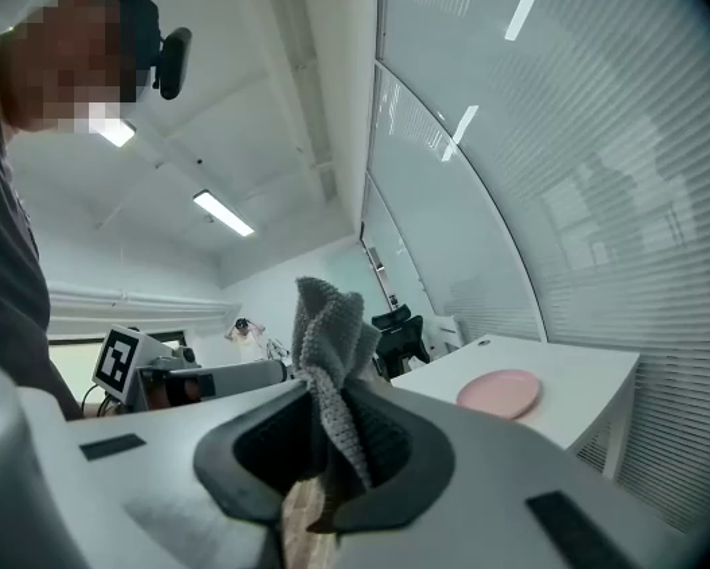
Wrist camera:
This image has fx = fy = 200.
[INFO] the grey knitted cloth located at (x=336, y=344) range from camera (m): 0.10
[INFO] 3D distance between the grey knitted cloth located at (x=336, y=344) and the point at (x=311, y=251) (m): 3.71
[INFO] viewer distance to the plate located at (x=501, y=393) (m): 0.52
